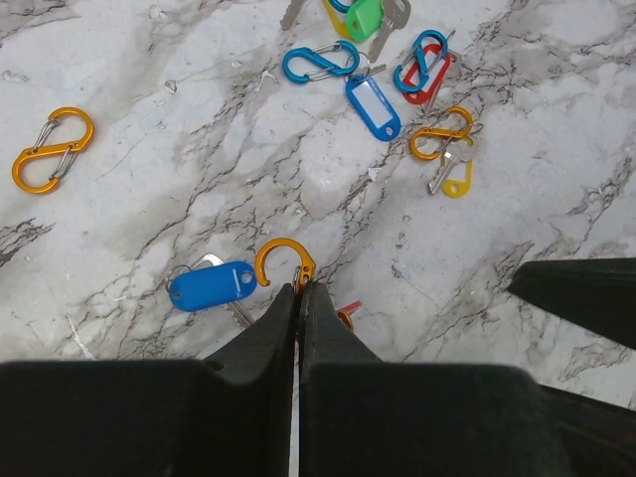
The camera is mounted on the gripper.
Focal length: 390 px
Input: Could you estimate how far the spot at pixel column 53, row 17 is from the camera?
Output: About 21.4cm
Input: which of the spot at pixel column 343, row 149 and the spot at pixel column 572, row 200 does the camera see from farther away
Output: The spot at pixel column 572, row 200
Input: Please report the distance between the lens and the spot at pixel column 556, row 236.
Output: About 28.7cm
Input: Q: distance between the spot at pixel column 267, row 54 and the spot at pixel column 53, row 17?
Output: About 11.9cm
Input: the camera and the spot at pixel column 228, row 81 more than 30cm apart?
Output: No
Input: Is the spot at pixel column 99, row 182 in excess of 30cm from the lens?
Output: No
